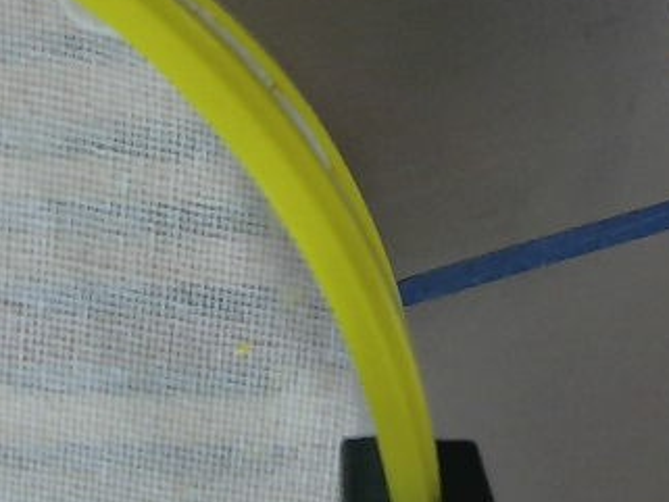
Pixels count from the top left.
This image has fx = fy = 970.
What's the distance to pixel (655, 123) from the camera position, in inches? 12.5 inches
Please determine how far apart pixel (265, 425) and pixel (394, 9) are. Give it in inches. 6.9 inches
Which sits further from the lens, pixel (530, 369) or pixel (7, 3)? Pixel (530, 369)
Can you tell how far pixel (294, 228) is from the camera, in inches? 4.9 inches
